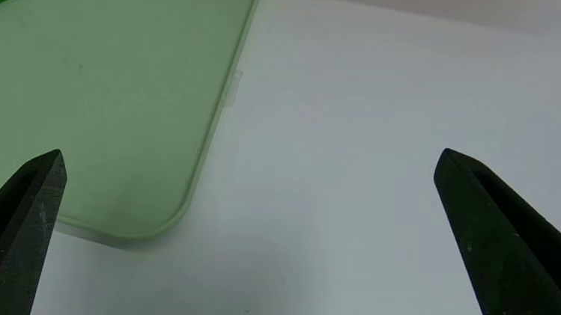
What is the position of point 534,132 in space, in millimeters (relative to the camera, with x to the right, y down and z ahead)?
(159, -15, 337)

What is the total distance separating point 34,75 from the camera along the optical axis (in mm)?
323

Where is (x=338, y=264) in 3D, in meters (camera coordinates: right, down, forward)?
(0.032, 0.062, 0.283)

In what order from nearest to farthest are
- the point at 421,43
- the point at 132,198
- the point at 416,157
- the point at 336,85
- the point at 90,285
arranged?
the point at 90,285
the point at 132,198
the point at 416,157
the point at 336,85
the point at 421,43

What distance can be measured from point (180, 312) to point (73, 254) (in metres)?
0.073

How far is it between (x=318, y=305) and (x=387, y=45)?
0.192 m

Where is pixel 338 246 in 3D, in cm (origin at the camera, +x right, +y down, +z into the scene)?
(3.2, 5.2, 28.8)

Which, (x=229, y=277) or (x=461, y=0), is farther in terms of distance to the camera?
(x=461, y=0)

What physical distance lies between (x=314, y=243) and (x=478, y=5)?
0.740 ft

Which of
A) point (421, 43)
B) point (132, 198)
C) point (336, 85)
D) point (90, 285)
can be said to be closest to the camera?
point (90, 285)

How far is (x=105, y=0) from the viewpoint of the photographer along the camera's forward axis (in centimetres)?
36.0

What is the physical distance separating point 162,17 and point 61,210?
0.533ft

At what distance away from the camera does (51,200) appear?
0.344ft

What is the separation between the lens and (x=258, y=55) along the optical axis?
349mm

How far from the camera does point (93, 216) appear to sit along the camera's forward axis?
0.918 feet

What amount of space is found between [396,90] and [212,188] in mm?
142

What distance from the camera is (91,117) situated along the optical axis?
312 mm

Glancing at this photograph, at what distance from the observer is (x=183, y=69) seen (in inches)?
13.23

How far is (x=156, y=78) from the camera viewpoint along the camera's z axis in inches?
13.02

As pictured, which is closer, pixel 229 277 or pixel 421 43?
pixel 229 277

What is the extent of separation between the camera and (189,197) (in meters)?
0.288

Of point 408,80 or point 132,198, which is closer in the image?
point 132,198

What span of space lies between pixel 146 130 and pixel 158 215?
0.060m
